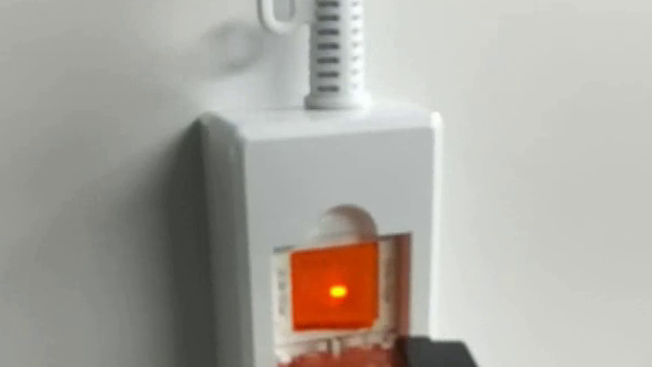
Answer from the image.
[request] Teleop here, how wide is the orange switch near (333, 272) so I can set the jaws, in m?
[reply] 0.020 m
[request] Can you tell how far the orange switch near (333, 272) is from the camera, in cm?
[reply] 18.6 cm
